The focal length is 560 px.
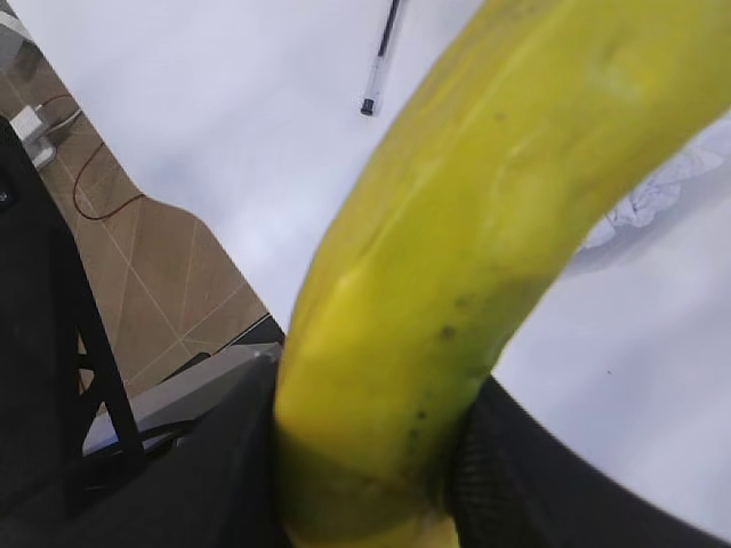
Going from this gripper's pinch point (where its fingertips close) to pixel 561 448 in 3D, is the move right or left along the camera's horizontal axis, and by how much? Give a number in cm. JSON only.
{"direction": "right", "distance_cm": 2.9}

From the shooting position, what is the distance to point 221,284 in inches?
50.16

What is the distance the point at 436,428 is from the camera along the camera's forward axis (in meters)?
0.090

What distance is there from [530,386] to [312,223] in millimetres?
170

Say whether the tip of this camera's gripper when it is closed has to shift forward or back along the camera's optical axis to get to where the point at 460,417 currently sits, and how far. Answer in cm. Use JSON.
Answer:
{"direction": "back", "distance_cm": 2.7}

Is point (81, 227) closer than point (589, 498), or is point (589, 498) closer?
point (589, 498)

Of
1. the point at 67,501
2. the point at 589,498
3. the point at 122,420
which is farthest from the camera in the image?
the point at 122,420

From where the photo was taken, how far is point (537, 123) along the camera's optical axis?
0.070 meters

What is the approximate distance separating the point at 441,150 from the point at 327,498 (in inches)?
2.39

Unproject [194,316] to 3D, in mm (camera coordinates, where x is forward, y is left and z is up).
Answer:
(1278, 394, -146)

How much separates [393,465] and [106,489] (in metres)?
0.515

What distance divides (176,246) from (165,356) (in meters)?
0.254

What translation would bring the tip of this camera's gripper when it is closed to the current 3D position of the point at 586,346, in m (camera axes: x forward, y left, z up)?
(0.203, -0.127, -0.029)

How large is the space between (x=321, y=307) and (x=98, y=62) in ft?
1.416

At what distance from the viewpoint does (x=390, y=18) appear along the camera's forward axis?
379 mm

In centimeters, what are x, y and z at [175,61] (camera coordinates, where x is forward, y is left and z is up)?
(41.7, 14.2, 14.1)

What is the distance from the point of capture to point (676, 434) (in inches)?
12.11

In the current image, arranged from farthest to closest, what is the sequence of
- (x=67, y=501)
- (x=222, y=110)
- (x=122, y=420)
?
(x=122, y=420) > (x=67, y=501) > (x=222, y=110)

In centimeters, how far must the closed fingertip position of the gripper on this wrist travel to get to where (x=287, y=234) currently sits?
26.2

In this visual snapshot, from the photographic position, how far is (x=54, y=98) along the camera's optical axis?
1.462 metres

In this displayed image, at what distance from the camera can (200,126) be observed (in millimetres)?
403

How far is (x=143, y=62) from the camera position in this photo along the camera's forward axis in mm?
423

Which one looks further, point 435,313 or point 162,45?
point 162,45

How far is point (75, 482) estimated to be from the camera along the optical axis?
0.456 meters

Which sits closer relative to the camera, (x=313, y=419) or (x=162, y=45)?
(x=313, y=419)

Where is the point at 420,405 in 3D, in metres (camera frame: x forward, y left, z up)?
(0.086, -0.008, -0.024)

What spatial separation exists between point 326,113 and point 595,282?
8.04 inches
